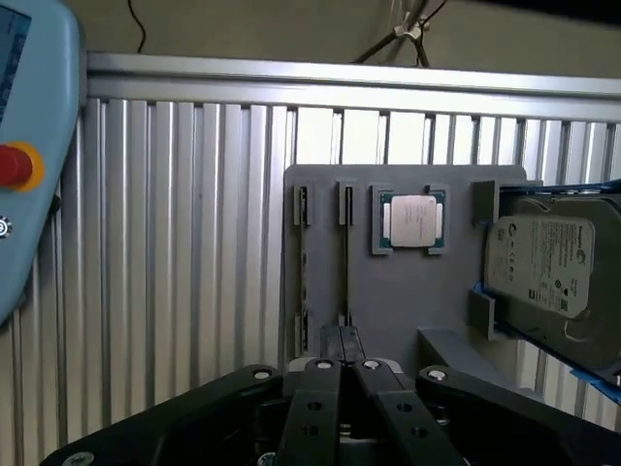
What is the distance between the slatted aluminium table near (194, 242) and the CPU chip near (410, 218), measured point to point? Tell me briefly.
Best guess: 188 mm.

What is the distance between the grey parts fixture near (407, 291) and the surface at (498, 217), measured point to point? Tell me briefly.
Best guess: 97 mm.

What is the distance between the red button near (20, 165) and the surface at (47, 72), measured point to point? Tell me briefly.
Best guess: 72 mm.

What is the distance between the surface at (464, 267) and the thin dark strip near (345, 248), measured point to point? Tell me briefly.
Best guess: 107 mm.

What is the distance between the surface at (282, 153) and the surface at (203, 17), measured point to point? Tell me briefly.
Best guess: 1050 mm.

What is the distance between the surface at (441, 307) and the surface at (166, 315), measured point to point? Tell me briefly.
Best guess: 245 mm.

Checking: how far is the thin dark strip near (345, 248) from my camera right now? Tell me briefly.
327 mm or so.

Under 150 mm from the camera, the slatted aluminium table near (194, 242)?
no

